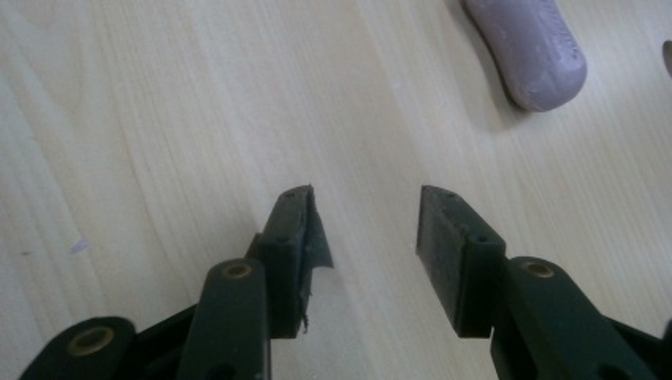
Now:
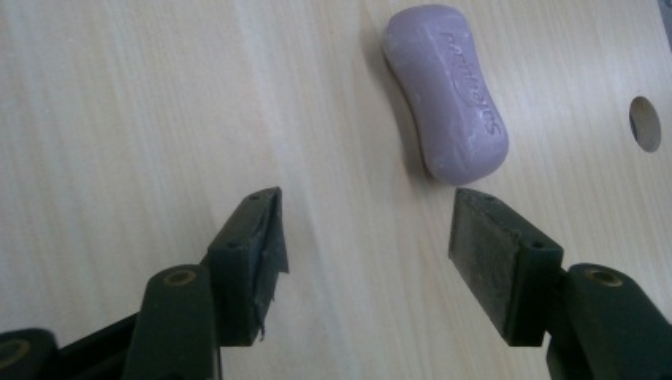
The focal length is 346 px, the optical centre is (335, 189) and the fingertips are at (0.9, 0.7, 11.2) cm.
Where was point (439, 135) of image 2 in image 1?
[529, 63]
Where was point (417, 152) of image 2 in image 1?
[501, 87]
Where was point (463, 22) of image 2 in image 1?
out of view
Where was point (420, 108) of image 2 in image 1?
[506, 43]
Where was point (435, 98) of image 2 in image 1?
[522, 30]
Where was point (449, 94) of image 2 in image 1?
[535, 24]
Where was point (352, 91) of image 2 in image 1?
[442, 35]
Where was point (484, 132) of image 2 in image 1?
[568, 57]
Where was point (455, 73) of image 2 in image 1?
[538, 6]
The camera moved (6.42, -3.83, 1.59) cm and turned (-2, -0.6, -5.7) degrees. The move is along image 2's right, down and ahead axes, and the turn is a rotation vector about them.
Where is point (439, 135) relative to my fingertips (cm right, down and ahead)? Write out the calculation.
Same point in image 1: (529, 63)
Lens distortion: small
Corrected for the turn = (529, 63) rotated by (2, 0.6, 5.7) degrees = (549, 69)
Parallax in x = 549 − 439 = 110 px
Pixels from centre = 549 − 335 = 214 px
Depth = (focal length × move right − pixels from centre × move ahead) / parallax = (346 × 6.42 − 214 × 1.59) / 110 = (2221.32 − 340.26) / 110 = 1881.06 / 110 = 17.1 cm
Right of the camera = (x − centre x) × depth / focal length = (439 − 335) × 17.1 / 346 = 5.1 cm
Down from the camera = (y − centre y) × depth / focal length = (135 − 189) × 17.1 / 346 = -2.7 cm
Offset = (right, down, depth) − fingertips = (5.1, -2.7, 17.1) − (0.9, 0.7, 11.2) = (4.2, -3.4, 5.9) cm
If I closed now, would that point be between the fingertips? no
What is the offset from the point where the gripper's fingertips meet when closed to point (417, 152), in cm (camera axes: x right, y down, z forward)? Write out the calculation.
Same point in image 1: (501, 87)
Lens distortion: small
Corrected for the turn = (501, 87) rotated by (2, 0.6, 5.7) degrees = (517, 91)
Parallax in x = 517 − 417 = 100 px
Pixels from centre = 517 − 335 = 182 px
Depth = (focal length × move right − pixels from centre × move ahead) / parallax = (346 × 6.42 − 182 × 1.59) / 100 = (2221.32 − 289.38) / 100 = 1931.94 / 100 = 19.3 cm
Right of the camera = (x − centre x) × depth / focal length = (417 − 335) × 19.3 / 346 = 4.6 cm
Down from the camera = (y − centre y) × depth / focal length = (152 − 189) × 19.3 / 346 = -2.1 cm
Offset = (right, down, depth) − fingertips = (4.6, -2.1, 19.3) − (0.9, 0.7, 11.2) = (3.7, -2.8, 8.1) cm
If I closed now, would that point be between the fingertips? no
